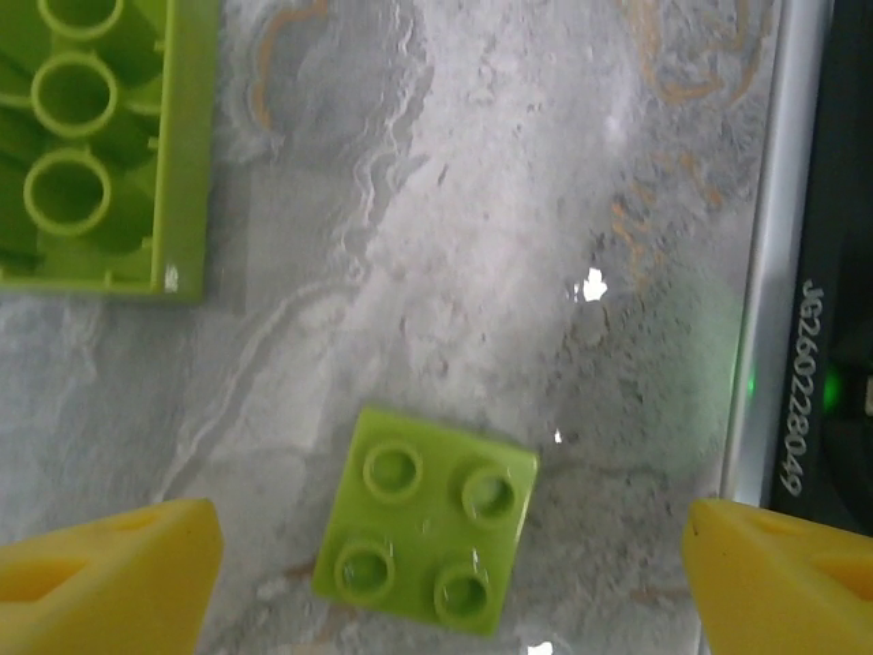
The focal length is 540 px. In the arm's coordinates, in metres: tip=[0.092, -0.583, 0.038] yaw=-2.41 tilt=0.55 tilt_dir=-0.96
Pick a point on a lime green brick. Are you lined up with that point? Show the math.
Lime green brick: pixel (419, 545)
Going straight down, the gripper lands at: (450, 529)
Gap right in the image ~ -0.005 m
Gap up in the image ~ -0.001 m
Image right, in the arm's axes = (cos(yaw), sin(yaw)) = (cos(-2.41), sin(-2.41)) = (-0.744, -0.668)
Image up, in the arm's axes = (-sin(yaw), cos(yaw)) = (0.668, -0.744)
Move = gap right * image right + gap up * image up = -0.005 * (-0.744, -0.668) + (-0.001) * (0.668, -0.744) = (0.003, 0.004) m
New position = tip + move = (0.092, -0.583) + (0.003, 0.004) = (0.095, -0.579) m
Length of the move = sqrt(0.003**2 + 0.004**2) = 0.005 m
Lined up (within 0.02 m)? 0.005 < 0.02, so yes
